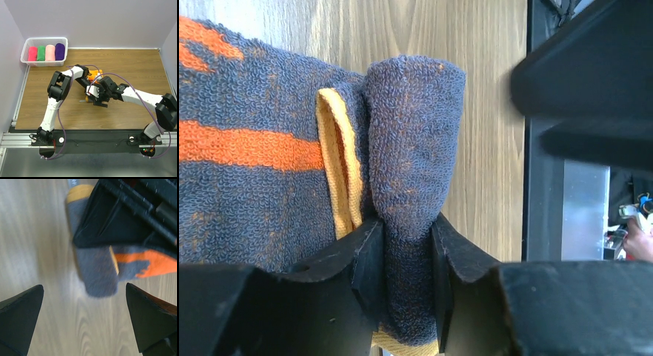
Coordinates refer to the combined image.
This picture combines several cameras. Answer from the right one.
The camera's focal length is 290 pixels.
Euclidean distance to the short fat tube @ (x=412, y=126) from fingertips	5 centimetres
